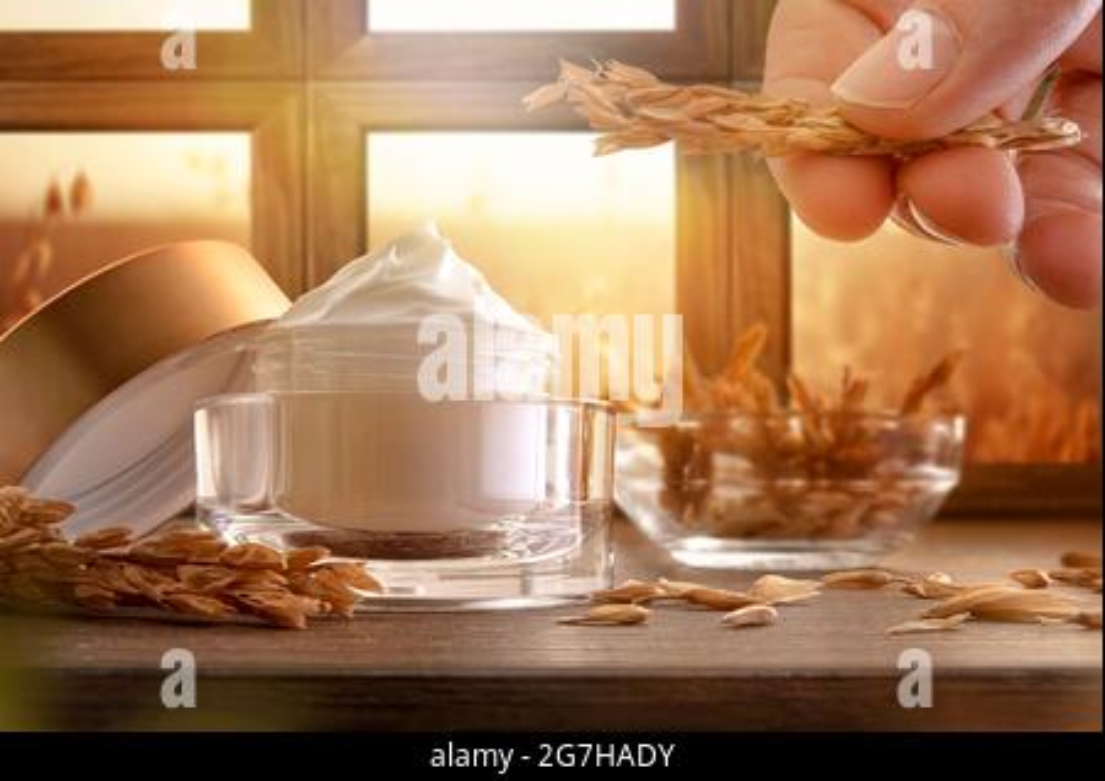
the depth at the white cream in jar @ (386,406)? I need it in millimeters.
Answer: The camera is 417 millimeters from the white cream in jar @ (386,406).
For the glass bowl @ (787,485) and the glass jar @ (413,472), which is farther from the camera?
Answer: The glass bowl, I'd say.
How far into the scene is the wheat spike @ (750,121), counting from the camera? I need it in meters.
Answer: 0.434 meters.
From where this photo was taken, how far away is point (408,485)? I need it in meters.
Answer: About 0.418 meters.
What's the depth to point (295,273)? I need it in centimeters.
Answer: Maybe 44.4 centimeters.
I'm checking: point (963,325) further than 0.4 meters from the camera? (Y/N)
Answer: Y
